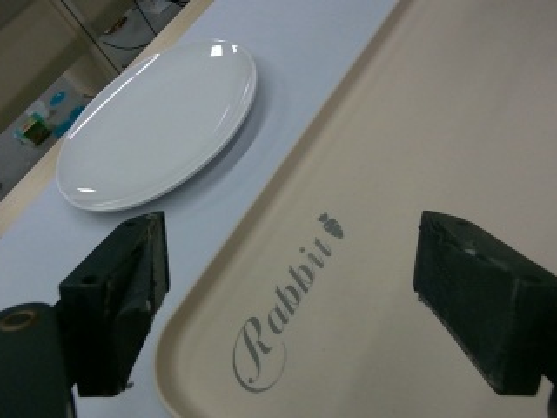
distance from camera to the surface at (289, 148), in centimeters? about 25.4 centimeters
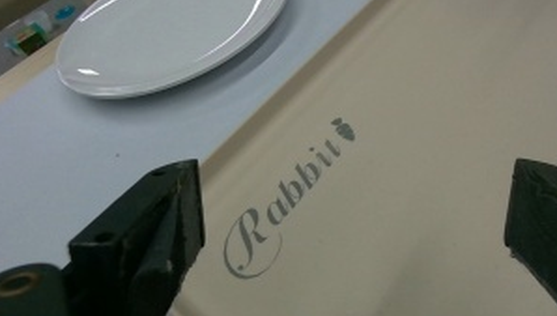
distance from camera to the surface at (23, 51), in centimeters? about 186.4 centimeters
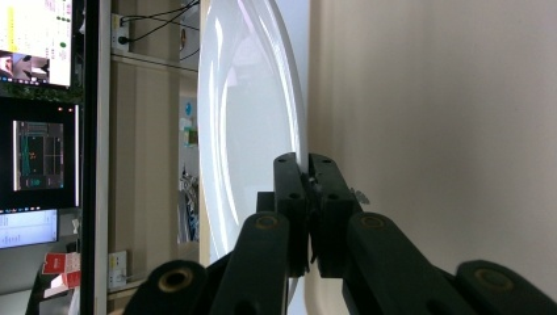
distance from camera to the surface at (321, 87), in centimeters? about 25.7 centimeters
